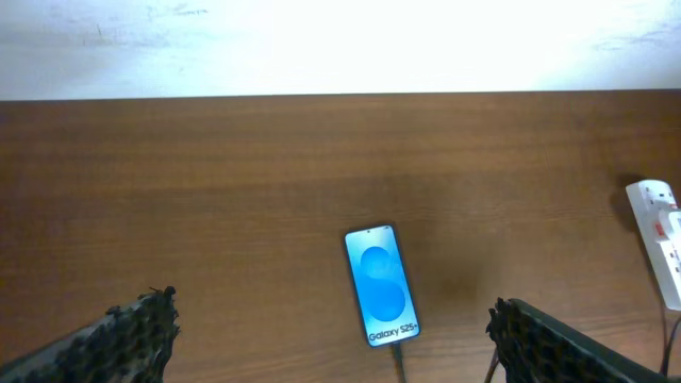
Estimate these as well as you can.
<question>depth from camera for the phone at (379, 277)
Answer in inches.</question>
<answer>19.2 in</answer>
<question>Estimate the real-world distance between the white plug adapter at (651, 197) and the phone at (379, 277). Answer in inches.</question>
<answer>19.1 in</answer>
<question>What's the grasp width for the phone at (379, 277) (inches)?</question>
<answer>2.9 in</answer>
